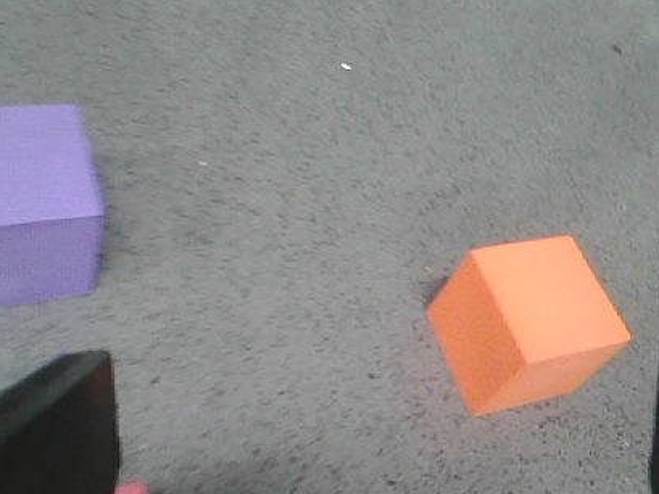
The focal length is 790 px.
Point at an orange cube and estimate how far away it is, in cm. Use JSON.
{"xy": [527, 324], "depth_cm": 35.1}
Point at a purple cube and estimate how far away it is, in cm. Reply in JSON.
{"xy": [7, 172], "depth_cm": 30.8}
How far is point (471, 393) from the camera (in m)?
0.380
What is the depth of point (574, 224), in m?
0.491
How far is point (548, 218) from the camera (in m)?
0.487
